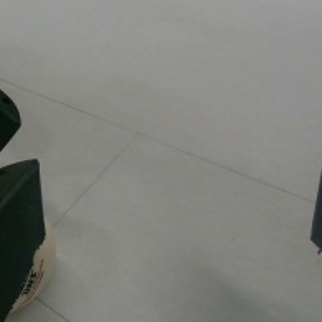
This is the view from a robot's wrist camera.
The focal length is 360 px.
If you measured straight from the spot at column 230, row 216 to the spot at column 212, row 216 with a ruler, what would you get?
0.8 centimetres.
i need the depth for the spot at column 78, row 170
17.2 centimetres.
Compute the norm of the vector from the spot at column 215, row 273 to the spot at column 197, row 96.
10.8 centimetres.
